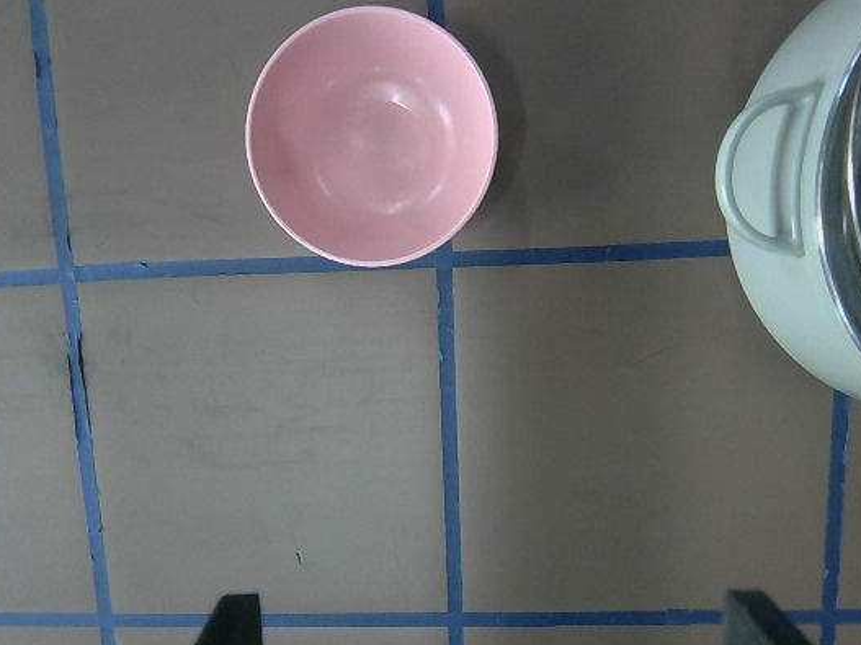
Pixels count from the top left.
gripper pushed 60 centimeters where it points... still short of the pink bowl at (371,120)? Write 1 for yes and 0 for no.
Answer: 0
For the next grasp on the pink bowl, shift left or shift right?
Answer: Left.
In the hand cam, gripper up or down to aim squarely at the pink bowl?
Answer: Up.
